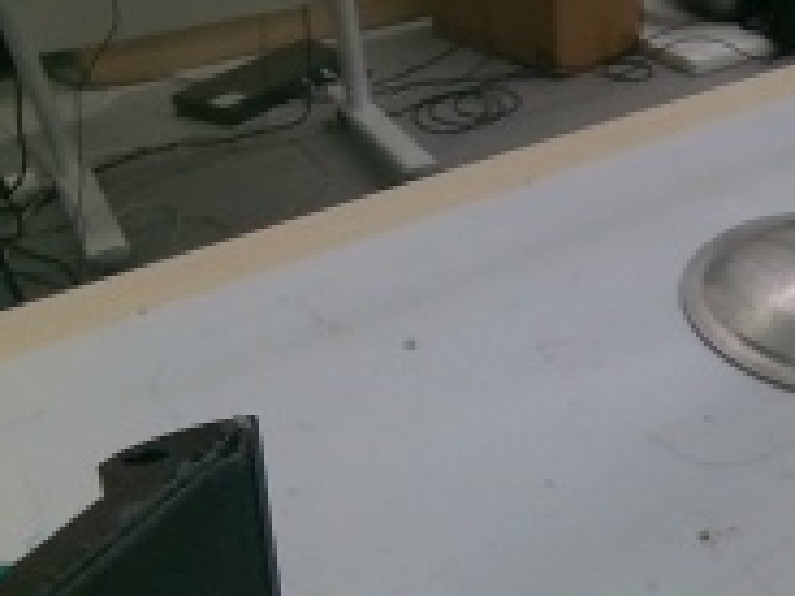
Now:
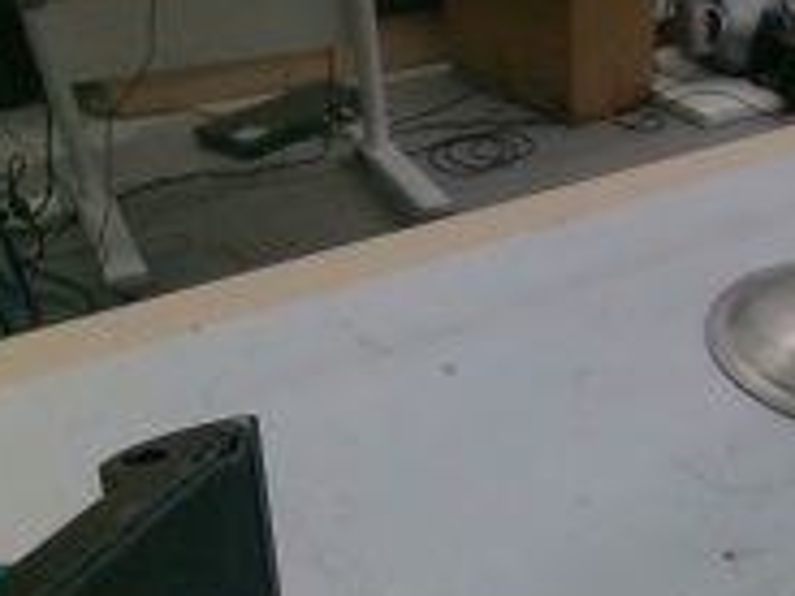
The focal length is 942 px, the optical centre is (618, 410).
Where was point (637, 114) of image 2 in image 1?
[625, 64]
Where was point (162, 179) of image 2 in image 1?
[141, 149]
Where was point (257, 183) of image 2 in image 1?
[238, 150]
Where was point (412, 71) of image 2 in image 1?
[393, 28]
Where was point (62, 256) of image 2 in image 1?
[42, 234]
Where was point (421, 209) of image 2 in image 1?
[404, 171]
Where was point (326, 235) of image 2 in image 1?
[310, 201]
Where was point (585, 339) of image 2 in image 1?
[553, 306]
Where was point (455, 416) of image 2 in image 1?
[415, 395]
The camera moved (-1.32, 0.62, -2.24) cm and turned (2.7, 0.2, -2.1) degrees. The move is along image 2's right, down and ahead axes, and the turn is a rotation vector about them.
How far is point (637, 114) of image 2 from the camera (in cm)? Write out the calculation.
In image 1: (625, 64)
Lens distortion: small
With the camera's turn undone = (625, 64) rotated by (-2.7, -0.2, 2.1) degrees = (633, 114)
Parallax in x = 633 - 637 = -4 px, too small to triangulate
Depth by eye ≈ 245.5 cm
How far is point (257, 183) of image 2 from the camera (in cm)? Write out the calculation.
In image 1: (238, 150)
Lens distortion: small
With the camera's turn undone = (238, 150) rotated by (-2.7, -0.2, 2.1) degrees = (248, 183)
Parallax in x = 248 - 257 = -9 px, too small to triangulate
Depth by eye ≈ 204.9 cm
